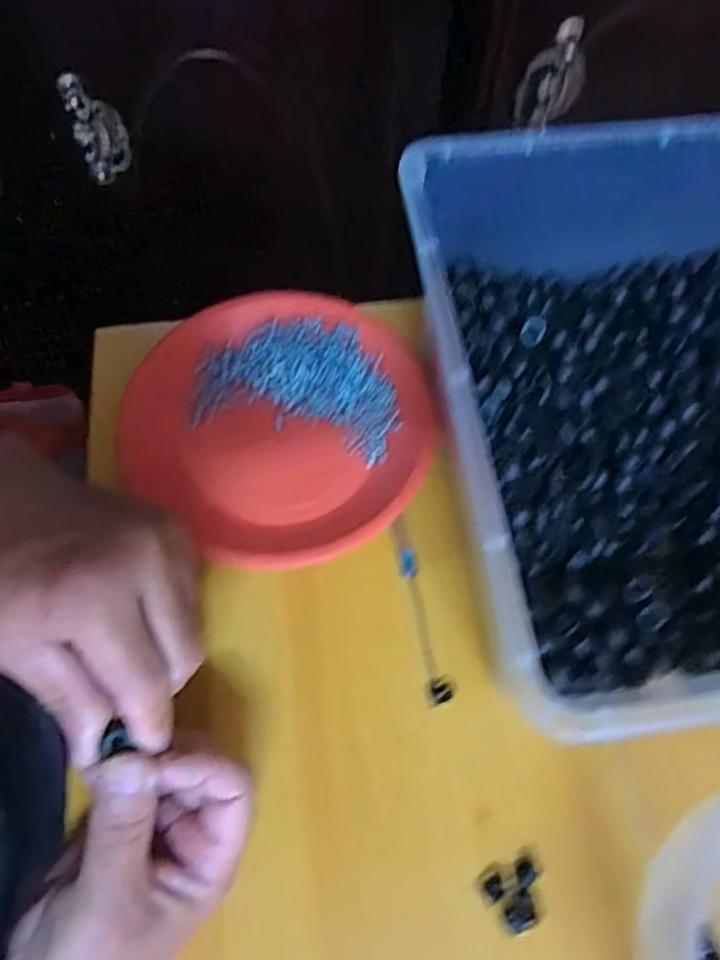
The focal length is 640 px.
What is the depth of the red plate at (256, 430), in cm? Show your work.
Edge pixels: (116, 430), (436, 430)
Real span ≈ 21.2 cm
Apparent span = 436 − 116 = 320 px
Depth = focal length × real span ÷ apparent span = 640 × 21.2 ÷ 320 = 42.4 cm
